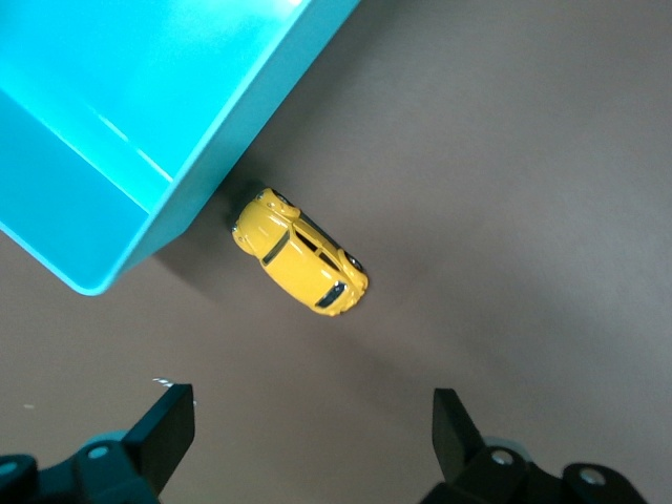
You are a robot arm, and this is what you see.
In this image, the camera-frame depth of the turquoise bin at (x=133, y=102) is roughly 12 inches.
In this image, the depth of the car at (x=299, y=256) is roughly 11 inches.
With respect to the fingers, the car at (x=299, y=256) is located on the left.
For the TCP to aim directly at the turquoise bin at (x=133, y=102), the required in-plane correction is 5 inches left and 6 inches up.
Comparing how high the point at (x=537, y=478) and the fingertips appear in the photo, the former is lower.
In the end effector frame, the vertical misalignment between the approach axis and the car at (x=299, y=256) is 2 inches up.
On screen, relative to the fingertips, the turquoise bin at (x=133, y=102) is higher.
